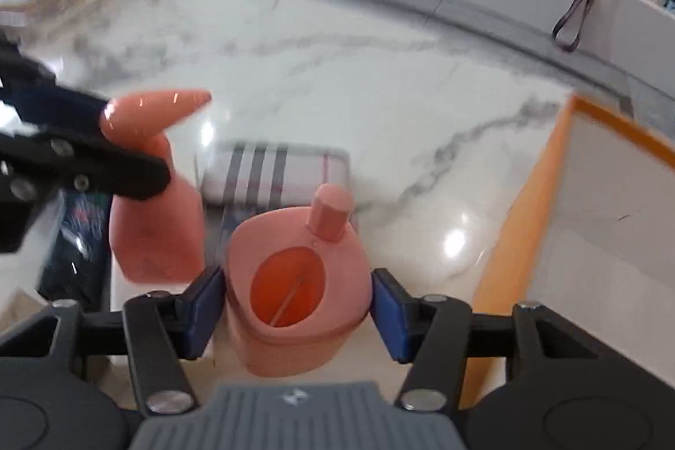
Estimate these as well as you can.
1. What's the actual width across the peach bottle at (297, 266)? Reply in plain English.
To grasp the peach bottle at (297, 266), the gripper must open about 4.3 cm.
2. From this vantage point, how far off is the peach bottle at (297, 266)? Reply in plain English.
The peach bottle at (297, 266) has a depth from the camera of 12.7 cm.
